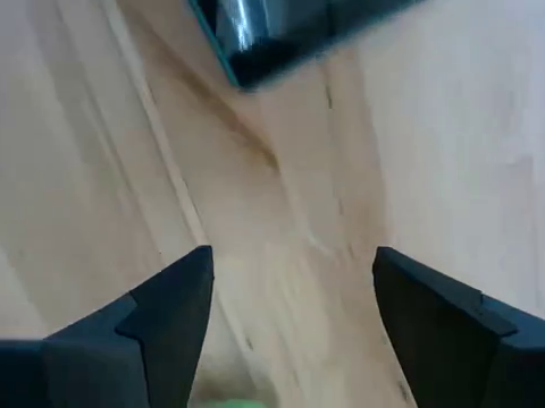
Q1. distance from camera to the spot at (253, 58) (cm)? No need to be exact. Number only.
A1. 17

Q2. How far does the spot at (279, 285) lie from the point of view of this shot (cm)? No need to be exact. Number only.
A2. 21

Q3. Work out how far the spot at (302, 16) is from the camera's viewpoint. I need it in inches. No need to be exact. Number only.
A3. 7

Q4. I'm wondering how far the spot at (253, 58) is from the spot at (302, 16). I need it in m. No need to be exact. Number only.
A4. 0.03

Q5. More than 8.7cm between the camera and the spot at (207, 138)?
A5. Yes.

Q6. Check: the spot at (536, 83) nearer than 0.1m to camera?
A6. No.

